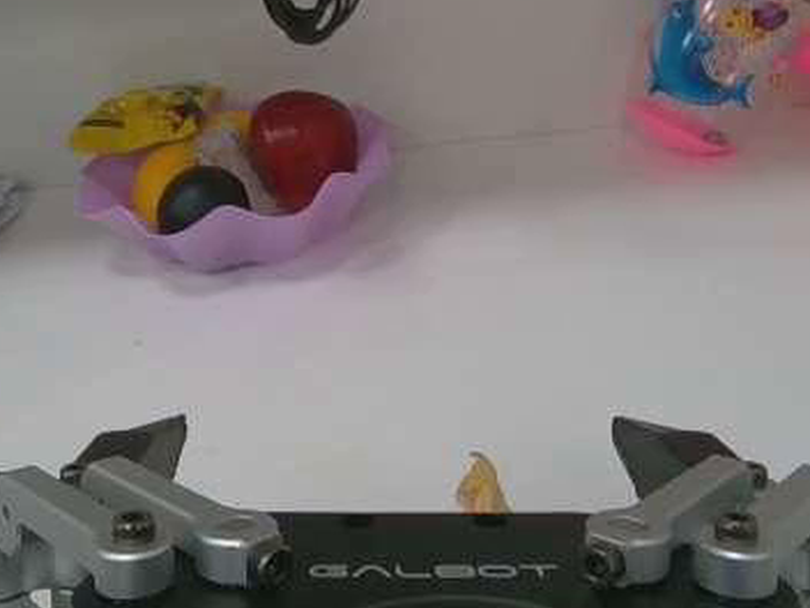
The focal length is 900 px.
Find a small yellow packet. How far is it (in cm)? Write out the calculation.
Pixel: (155, 116)
Endpoints: (72, 133), (216, 104)
Apparent span = √((216 − 72)² + (133 − 104)²) = 147 px
Actual span ≈ 10.5 cm
Distance = focal length × actual span ÷ apparent span = 900 × 10.5 ÷ 147 = 64.3 cm
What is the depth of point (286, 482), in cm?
40.2
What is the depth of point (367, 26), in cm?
68.9
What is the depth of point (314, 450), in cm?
41.9
